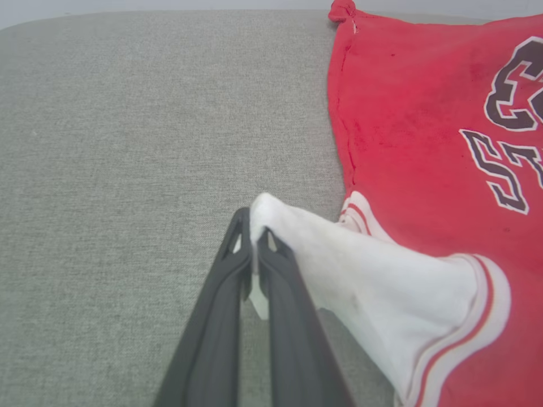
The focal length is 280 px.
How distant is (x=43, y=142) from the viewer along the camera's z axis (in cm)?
19.6

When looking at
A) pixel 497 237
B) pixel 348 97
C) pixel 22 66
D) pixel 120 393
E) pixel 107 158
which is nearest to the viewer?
pixel 120 393

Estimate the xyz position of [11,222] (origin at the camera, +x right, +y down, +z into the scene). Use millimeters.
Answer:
(-159, 12, 162)

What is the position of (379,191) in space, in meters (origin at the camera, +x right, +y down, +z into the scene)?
(0.069, -0.008, 0.174)

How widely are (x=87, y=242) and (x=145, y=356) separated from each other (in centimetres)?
7.3

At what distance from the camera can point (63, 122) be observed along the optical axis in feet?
0.68

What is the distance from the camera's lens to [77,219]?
163mm

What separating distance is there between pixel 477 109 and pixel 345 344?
213mm

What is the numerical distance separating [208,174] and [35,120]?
15.6 centimetres

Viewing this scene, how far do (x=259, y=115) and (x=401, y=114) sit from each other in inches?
4.35

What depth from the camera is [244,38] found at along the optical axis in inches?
11.20

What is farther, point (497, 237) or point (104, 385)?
point (497, 237)

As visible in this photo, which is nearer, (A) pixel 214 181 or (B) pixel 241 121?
(A) pixel 214 181

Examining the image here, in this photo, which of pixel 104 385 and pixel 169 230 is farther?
pixel 169 230

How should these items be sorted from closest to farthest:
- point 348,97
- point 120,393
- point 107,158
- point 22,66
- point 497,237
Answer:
point 120,393, point 497,237, point 107,158, point 348,97, point 22,66

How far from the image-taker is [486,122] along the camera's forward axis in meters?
0.21

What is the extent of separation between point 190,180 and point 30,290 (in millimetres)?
105

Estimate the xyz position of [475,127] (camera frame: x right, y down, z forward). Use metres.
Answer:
(0.158, -0.059, 0.207)

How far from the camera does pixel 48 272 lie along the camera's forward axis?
0.15m

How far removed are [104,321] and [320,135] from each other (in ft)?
0.58

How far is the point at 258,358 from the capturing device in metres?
0.13

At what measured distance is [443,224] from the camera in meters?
0.16

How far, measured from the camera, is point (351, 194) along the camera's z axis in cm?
17.0
